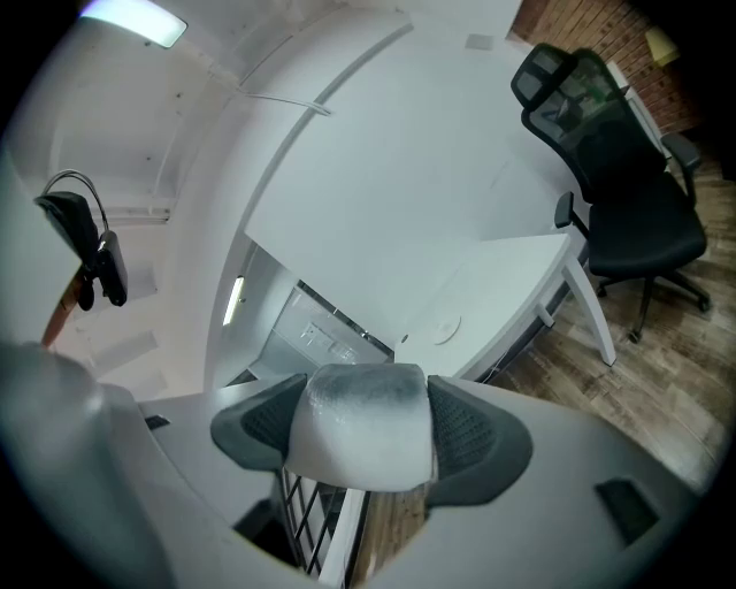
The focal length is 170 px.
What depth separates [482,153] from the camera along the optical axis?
2.538ft

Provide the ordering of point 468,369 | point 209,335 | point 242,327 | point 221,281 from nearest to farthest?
point 468,369 < point 221,281 < point 209,335 < point 242,327

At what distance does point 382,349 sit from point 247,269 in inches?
125.00

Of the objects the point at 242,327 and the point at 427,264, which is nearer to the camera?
the point at 427,264

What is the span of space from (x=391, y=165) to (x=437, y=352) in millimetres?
1043

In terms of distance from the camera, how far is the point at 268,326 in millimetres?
4023

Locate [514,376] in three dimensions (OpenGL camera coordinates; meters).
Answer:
(1.009, -0.580, -0.901)

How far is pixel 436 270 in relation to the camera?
1.006 meters

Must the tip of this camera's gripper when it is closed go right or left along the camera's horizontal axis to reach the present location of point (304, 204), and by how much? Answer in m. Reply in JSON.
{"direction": "left", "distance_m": 0.413}

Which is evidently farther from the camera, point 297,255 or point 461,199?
point 297,255

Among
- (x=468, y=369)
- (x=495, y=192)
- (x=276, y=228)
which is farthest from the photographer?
(x=276, y=228)

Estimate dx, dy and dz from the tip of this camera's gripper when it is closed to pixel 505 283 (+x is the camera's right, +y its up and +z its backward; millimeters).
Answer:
(475, 81, -388)

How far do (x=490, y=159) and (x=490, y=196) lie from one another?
24.6 centimetres

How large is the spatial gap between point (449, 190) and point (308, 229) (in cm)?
91.4

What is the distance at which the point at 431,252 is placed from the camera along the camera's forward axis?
0.985 meters

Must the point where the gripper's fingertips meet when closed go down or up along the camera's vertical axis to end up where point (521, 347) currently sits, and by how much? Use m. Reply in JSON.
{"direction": "down", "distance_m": 0.353}

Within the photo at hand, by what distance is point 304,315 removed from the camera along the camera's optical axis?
3.821 metres

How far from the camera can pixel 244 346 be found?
13.865 ft

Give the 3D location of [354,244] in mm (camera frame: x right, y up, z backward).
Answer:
(-75, 297, -1060)

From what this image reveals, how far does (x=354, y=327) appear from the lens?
3648mm

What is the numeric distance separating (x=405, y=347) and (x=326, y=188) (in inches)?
43.14

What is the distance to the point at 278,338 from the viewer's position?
4155 mm

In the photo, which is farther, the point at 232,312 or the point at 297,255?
the point at 232,312

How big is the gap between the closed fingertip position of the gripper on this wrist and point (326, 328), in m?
3.872

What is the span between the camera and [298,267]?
3.838ft

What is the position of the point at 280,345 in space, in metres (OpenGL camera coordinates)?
(-2.297, -1.424, -4.206)

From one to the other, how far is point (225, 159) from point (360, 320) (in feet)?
5.856
